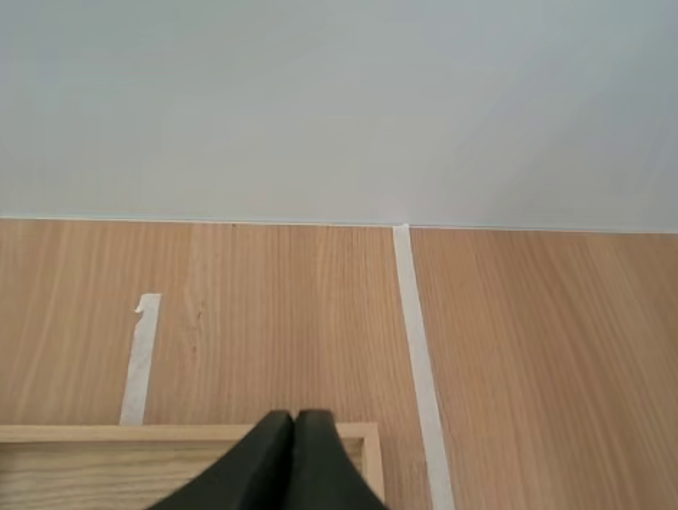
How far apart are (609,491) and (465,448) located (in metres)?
0.083

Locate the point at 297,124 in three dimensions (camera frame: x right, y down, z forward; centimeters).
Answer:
(-2.4, -7.5, 32.7)

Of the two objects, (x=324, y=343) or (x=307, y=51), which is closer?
(x=307, y=51)

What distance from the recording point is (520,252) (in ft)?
1.300

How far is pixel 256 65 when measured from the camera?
29.5 centimetres

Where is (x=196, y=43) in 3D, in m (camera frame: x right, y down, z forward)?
(-0.070, -0.104, 0.283)

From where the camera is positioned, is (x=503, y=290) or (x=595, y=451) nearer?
(x=595, y=451)

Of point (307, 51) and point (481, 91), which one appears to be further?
point (481, 91)

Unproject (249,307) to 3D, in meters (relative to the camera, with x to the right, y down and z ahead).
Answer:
(-0.055, 0.033, 0.350)

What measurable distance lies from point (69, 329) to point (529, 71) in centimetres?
30.0

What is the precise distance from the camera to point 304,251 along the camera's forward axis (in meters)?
0.380

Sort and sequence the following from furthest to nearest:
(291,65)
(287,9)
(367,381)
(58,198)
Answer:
(58,198) → (367,381) → (291,65) → (287,9)

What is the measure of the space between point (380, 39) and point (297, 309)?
0.165m

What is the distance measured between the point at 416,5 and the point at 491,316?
0.636 feet

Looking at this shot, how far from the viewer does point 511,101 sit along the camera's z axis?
0.321 m

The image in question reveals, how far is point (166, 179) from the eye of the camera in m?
0.357

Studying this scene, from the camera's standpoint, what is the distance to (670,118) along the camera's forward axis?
1.106 ft

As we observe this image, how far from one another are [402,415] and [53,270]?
233 mm

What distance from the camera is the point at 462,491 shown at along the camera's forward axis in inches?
11.48

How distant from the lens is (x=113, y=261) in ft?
1.187

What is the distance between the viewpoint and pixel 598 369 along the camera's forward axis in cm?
34.4

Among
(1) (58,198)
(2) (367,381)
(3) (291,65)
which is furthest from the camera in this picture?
(1) (58,198)

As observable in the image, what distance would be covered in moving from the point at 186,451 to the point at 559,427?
21.1cm
